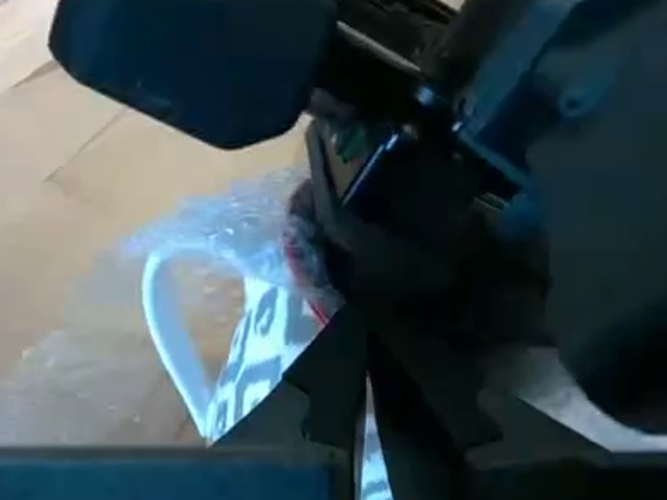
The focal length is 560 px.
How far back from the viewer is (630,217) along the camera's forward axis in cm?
7.6

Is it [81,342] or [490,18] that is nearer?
[490,18]

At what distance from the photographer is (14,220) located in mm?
221

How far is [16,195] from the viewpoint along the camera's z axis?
0.748ft

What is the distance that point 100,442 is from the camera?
19.1 cm

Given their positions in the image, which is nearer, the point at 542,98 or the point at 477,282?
the point at 542,98

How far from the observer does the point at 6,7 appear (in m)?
0.284

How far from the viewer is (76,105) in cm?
26.6

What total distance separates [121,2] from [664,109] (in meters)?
0.079

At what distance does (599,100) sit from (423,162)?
3.9 cm

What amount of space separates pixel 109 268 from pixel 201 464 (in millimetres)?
210

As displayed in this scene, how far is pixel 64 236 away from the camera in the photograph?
227 mm

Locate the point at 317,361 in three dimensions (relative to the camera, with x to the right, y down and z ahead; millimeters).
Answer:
(-2, 16, 80)

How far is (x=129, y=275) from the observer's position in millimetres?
229

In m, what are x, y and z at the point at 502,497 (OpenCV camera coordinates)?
(0.015, 0.022, 0.050)

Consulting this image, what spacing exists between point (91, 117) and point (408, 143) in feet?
0.680

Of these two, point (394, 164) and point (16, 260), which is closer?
point (394, 164)
